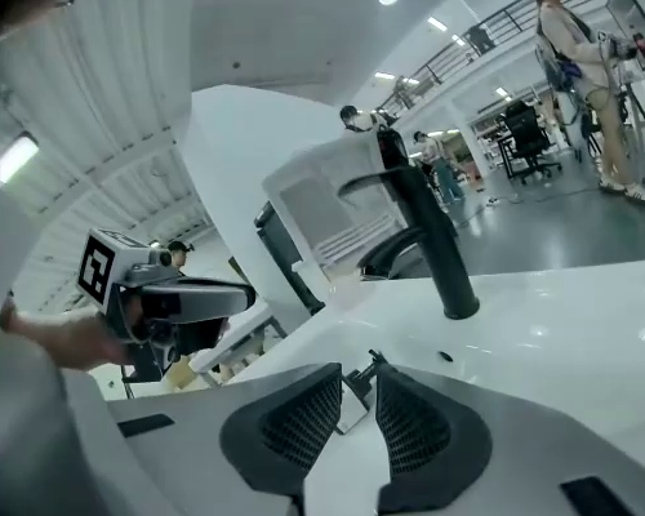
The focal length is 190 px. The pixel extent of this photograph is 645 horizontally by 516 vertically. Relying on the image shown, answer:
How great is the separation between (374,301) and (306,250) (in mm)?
415

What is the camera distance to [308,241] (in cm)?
73.6

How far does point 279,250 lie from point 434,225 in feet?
4.87

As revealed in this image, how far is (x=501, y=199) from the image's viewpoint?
1825mm

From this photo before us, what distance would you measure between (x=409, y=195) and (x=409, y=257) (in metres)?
0.60

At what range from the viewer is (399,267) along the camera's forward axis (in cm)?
71.5

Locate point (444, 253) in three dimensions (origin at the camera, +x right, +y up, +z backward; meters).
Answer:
(0.128, 0.006, -0.181)

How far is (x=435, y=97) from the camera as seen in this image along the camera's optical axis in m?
4.06

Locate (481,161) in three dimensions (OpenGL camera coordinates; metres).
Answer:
(4.110, 2.677, -3.876)

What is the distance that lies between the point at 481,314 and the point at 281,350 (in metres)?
0.39

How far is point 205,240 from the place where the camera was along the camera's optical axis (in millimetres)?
4782

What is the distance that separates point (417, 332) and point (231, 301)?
22.1cm

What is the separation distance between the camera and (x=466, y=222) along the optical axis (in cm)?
186.7

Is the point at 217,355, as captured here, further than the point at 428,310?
Yes

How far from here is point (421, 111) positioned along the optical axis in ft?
15.46

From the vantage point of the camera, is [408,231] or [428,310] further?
[428,310]

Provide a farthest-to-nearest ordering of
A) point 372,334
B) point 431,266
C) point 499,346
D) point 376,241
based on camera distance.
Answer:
point 376,241, point 372,334, point 431,266, point 499,346

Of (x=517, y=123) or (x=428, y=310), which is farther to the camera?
(x=517, y=123)

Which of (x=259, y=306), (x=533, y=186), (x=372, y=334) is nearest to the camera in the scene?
(x=372, y=334)

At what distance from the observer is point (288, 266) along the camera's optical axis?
5.224 ft

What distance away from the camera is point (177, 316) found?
157 millimetres

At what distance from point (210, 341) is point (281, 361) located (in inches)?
7.88

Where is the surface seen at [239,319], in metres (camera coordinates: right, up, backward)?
(-0.458, -0.325, -1.019)
